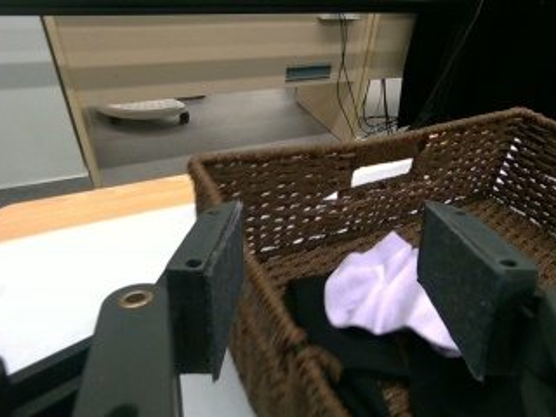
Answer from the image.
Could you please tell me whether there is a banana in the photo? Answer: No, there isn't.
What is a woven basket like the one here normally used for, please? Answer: Storing or carrying things.
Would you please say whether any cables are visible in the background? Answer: Yes, there are.
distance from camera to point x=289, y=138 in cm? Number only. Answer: 195
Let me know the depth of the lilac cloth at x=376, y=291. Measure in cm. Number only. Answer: 31
